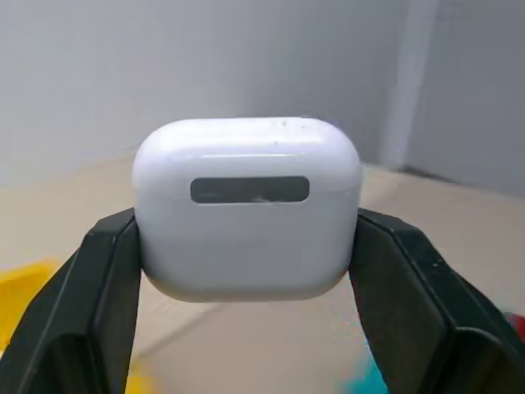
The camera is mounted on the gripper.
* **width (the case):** 47 mm
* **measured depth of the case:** 83 mm
